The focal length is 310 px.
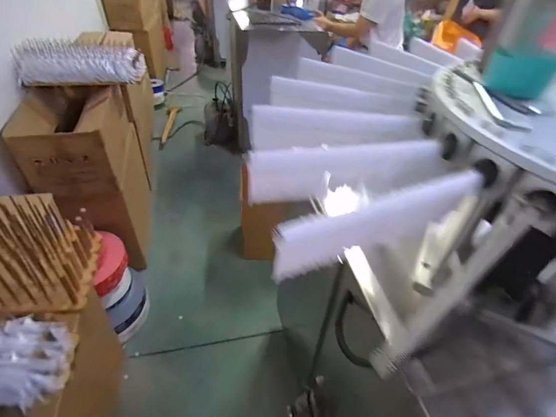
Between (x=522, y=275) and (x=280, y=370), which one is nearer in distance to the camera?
(x=522, y=275)

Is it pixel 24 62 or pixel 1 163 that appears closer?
pixel 1 163

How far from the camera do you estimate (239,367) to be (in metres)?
1.367

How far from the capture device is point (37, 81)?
127.4 cm

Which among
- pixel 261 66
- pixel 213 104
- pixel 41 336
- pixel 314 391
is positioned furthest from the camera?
pixel 213 104

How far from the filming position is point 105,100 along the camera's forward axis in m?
1.295

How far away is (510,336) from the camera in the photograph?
508mm

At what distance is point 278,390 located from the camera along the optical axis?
4.165 ft

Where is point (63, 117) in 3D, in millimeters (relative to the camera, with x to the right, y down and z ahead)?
(-1035, -439, 1522)

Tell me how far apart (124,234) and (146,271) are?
0.861 feet

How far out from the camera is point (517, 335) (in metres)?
0.507

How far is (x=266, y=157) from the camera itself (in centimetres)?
31.7

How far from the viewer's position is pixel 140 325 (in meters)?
1.420

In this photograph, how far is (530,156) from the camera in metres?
0.277

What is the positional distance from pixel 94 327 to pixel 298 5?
205.4 cm

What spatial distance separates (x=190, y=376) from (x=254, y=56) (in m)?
1.892

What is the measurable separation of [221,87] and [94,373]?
1.935 meters

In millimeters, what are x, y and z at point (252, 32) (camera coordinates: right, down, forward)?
(-160, -1088, 1944)

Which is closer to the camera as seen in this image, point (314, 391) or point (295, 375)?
point (314, 391)

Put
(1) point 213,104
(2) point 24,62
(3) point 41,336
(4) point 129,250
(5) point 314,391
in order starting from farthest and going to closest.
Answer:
(1) point 213,104 → (4) point 129,250 → (2) point 24,62 → (5) point 314,391 → (3) point 41,336

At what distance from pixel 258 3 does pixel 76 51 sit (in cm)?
110.6

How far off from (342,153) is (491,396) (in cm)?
47.9

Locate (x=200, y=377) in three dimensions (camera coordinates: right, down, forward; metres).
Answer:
(-0.337, 0.731, 1.361)
